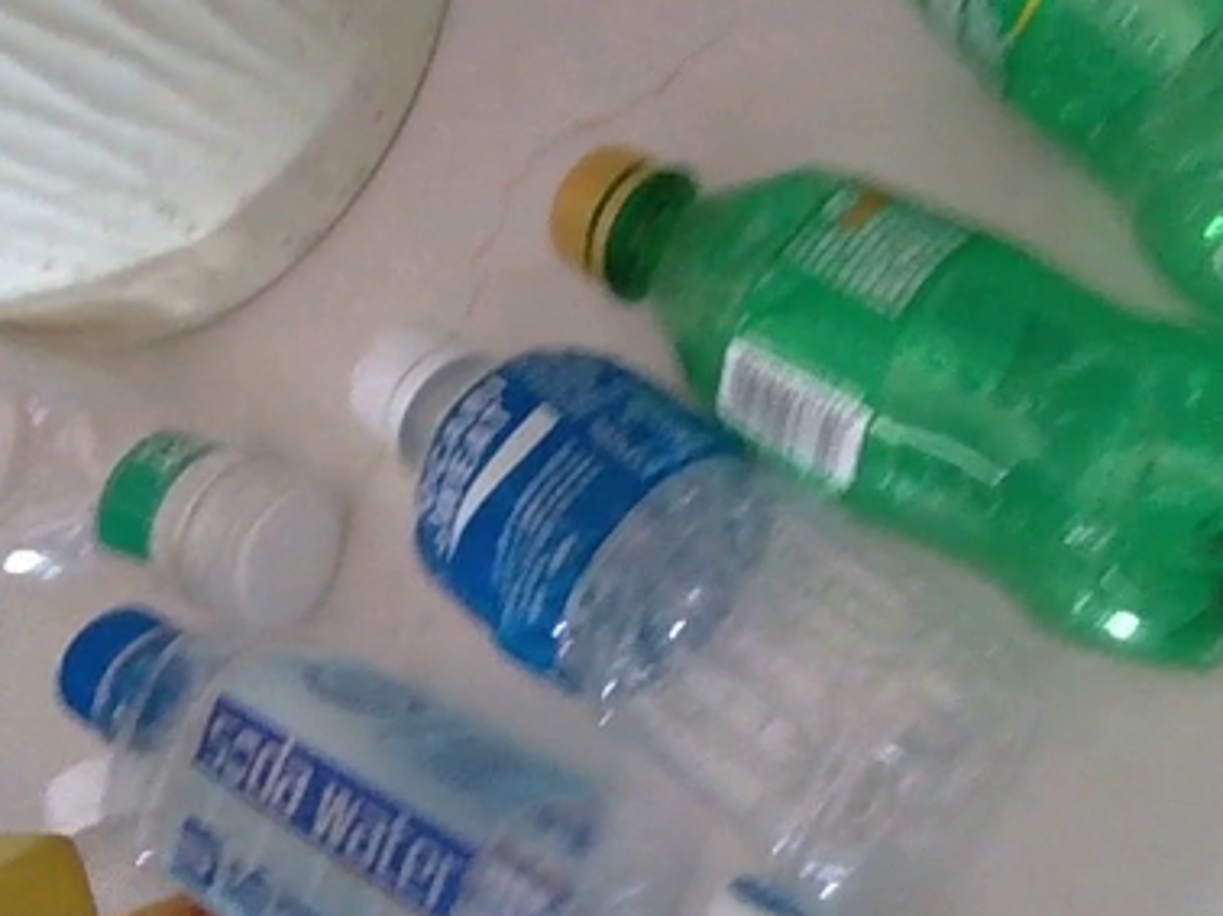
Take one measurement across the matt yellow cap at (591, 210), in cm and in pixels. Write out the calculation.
Real size ~ 2.7 cm
Edge pixels: (566, 259), (624, 147)
Apparent size = sqrt((624 - 566)**2 + (259 - 147)**2) = 126 px
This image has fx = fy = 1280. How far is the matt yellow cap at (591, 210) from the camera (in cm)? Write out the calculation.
Distance = focal length * real size / apparent size = 1280 * 2.7 / 126 = 27.4 cm
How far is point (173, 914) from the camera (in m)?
0.284
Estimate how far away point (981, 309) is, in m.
0.217
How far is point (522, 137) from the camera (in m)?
0.337
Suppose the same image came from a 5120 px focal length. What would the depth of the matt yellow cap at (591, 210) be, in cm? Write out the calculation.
Distance = focal length * real size / apparent size = 5120 * 2.7 / 126 = 109.7 cm
